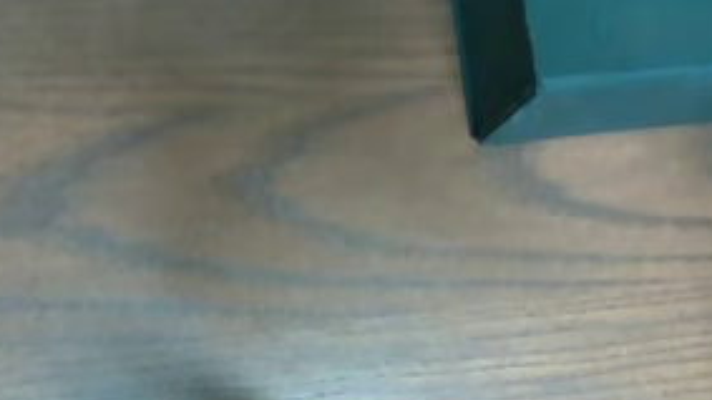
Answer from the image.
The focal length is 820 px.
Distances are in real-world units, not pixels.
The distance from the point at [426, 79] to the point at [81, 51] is 6 inches.
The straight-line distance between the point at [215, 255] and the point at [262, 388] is 2 inches.
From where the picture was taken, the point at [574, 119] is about 13 inches away.
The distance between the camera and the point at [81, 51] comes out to 13 inches.
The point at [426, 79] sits 14 inches from the camera.
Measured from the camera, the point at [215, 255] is 13 inches away.
